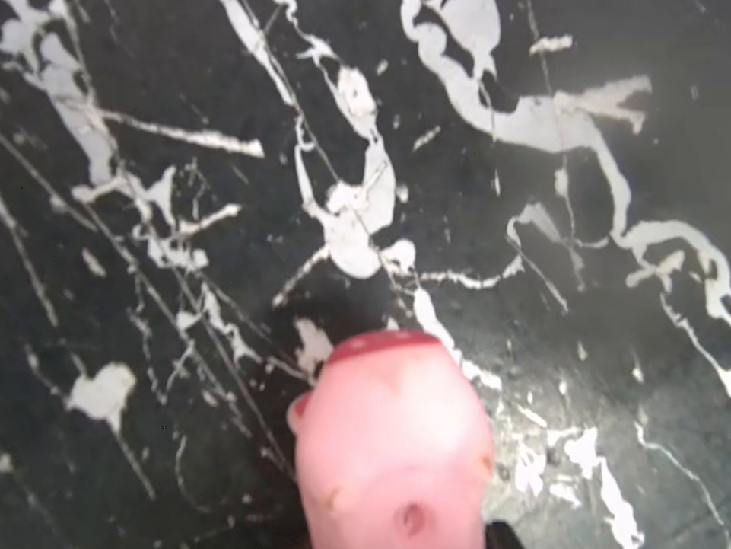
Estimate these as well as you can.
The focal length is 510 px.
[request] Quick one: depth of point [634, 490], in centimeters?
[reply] Approx. 10.9 centimeters.
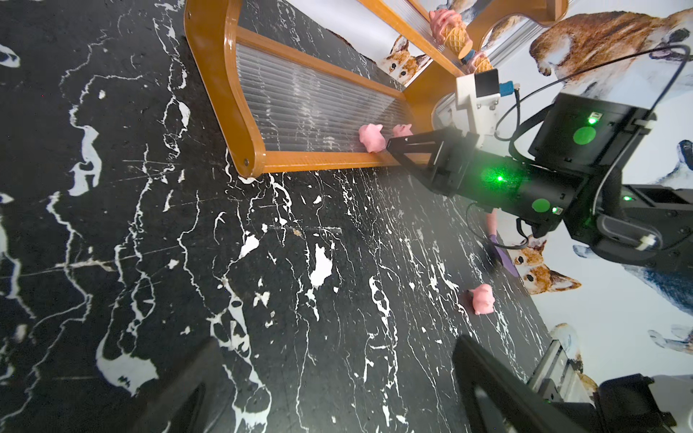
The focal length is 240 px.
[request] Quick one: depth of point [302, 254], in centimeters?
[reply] Approx. 23.4 centimeters.
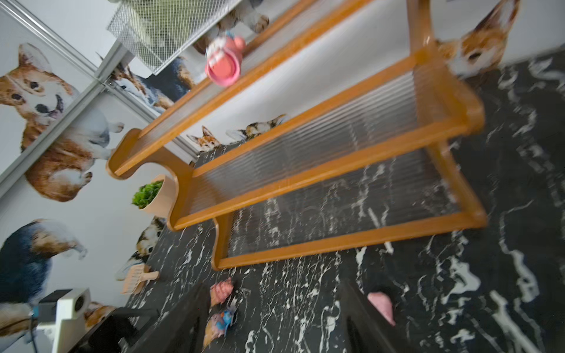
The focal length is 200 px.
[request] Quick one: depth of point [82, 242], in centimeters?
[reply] Approx. 63.3 centimeters.
